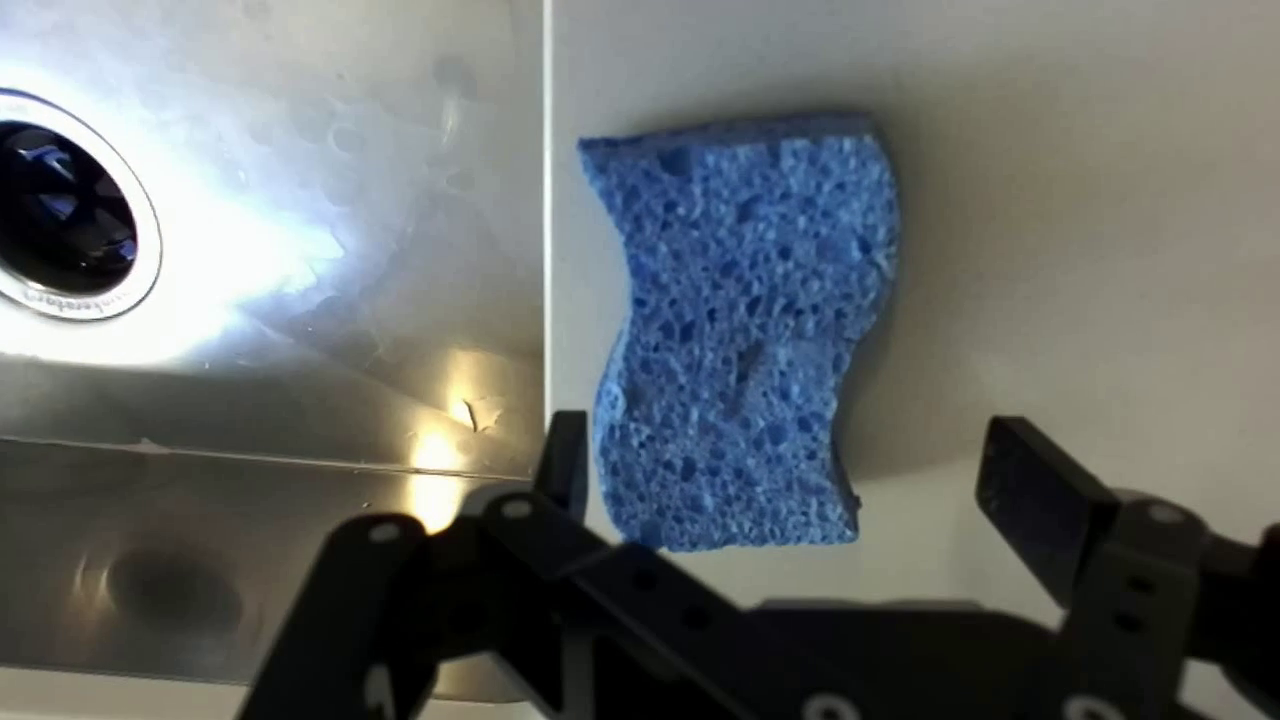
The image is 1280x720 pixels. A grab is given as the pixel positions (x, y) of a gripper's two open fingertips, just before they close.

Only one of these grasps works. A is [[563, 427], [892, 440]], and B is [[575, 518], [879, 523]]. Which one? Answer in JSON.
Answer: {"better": "A", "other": "slips"}

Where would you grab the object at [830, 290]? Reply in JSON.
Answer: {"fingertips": [[556, 340], [904, 332]]}

